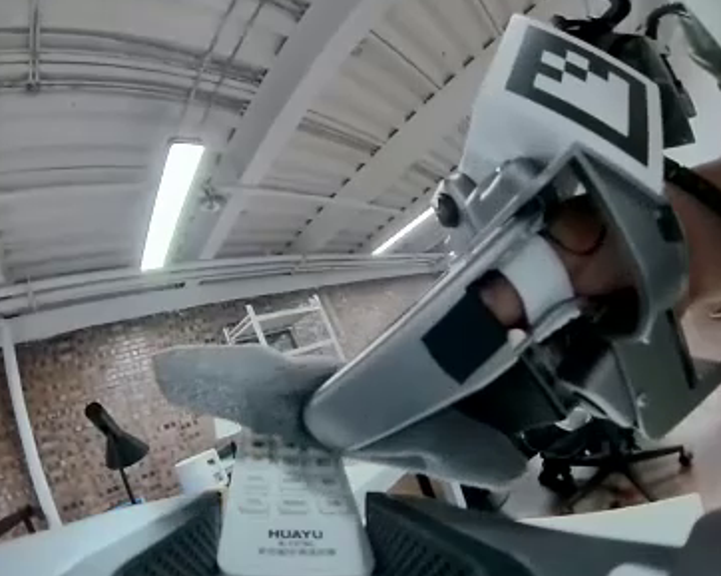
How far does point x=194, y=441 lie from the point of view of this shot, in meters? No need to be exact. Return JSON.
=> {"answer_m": 2.17}
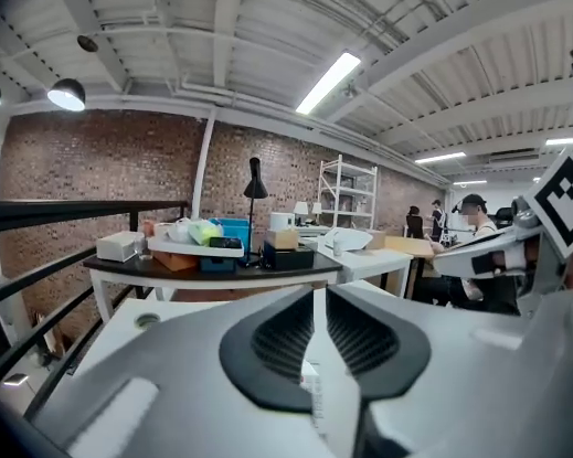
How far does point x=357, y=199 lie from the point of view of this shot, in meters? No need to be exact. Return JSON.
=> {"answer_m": 3.29}
